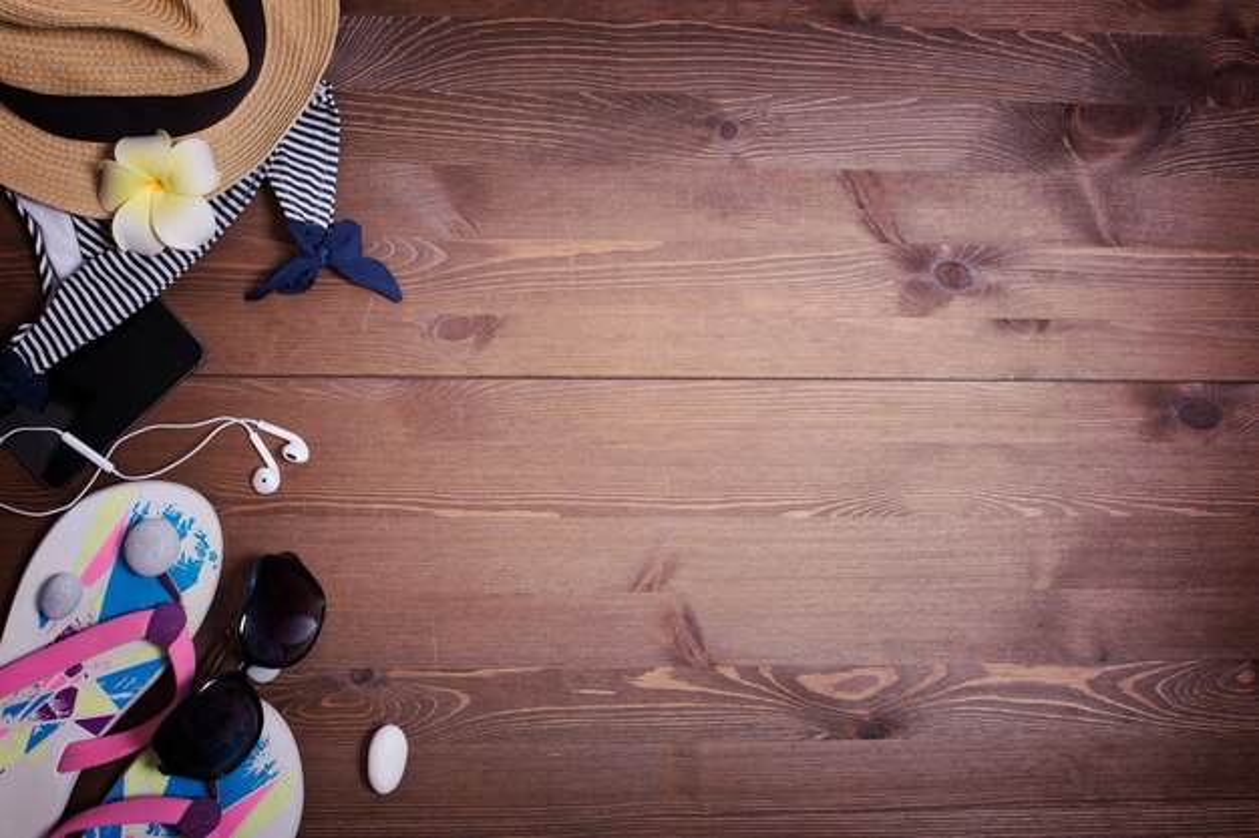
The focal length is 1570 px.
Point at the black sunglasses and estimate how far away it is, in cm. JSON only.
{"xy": [232, 694], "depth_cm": 91.7}
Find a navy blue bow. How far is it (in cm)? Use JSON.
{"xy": [328, 256], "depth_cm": 96.1}
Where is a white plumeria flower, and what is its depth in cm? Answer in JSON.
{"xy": [159, 193], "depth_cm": 90.0}
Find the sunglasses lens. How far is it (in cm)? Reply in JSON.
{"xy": [280, 611], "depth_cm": 93.4}
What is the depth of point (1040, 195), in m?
1.004
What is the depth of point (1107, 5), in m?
1.015
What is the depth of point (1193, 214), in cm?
101.0
